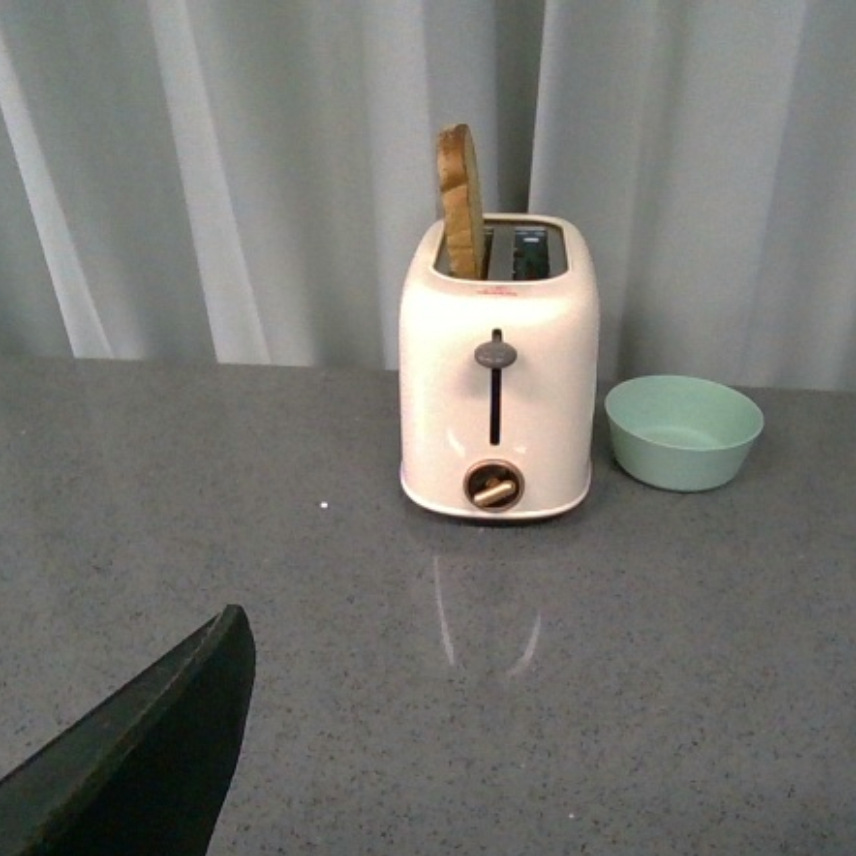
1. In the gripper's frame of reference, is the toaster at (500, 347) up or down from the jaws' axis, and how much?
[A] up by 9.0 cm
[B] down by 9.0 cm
B
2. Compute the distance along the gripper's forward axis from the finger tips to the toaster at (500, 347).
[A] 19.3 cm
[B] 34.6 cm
B
